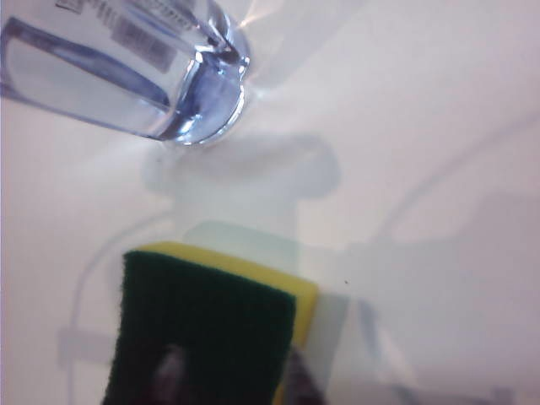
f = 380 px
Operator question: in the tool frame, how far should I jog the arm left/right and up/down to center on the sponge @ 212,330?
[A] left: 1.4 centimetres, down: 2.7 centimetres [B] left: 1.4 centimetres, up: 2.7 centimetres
[A] left: 1.4 centimetres, down: 2.7 centimetres

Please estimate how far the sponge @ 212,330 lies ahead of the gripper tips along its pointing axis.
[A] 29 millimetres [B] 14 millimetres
[A] 29 millimetres

